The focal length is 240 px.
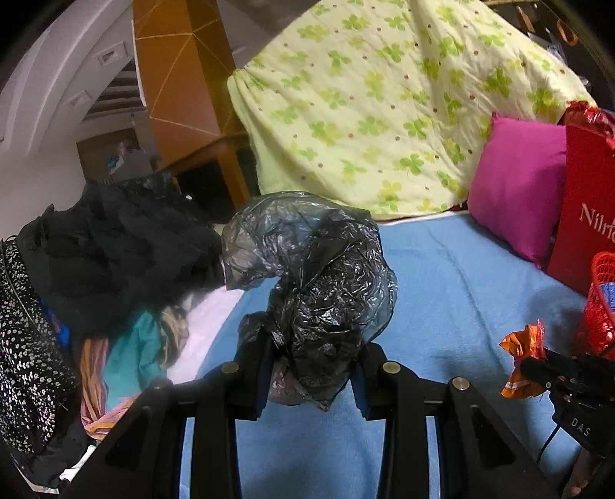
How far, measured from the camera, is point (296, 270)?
0.103 metres

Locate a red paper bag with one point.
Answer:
[584, 200]

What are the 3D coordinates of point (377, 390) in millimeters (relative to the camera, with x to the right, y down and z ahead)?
(24, 43, 70)

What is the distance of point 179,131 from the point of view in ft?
2.758

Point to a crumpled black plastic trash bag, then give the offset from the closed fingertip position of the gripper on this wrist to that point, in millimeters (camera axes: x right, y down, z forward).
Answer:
(319, 276), offset (5, -29, -32)

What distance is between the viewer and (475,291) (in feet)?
1.217

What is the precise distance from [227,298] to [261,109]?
819mm

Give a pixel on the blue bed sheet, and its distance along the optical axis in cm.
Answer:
(442, 276), 44.2 cm

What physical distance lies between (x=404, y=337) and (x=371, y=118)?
89.2cm

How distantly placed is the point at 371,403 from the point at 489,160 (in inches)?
28.88

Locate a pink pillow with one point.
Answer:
(519, 184)

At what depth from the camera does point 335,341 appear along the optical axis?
3.56 inches

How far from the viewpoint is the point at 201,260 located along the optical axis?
60.6 centimetres

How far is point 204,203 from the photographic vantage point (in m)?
1.023

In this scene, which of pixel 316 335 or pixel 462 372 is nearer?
pixel 316 335

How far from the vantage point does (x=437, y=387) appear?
64 mm

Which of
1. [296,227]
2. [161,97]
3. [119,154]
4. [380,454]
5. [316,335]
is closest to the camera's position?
[316,335]

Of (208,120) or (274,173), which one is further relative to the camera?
(274,173)

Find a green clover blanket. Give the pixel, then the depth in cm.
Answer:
(384, 108), 80.2 cm

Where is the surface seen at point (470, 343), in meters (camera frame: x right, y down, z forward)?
(0.258, 0.125, 0.292)

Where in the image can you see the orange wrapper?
(523, 346)

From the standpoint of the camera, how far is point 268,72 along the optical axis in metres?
0.827

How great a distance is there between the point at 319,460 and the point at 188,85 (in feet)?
4.169
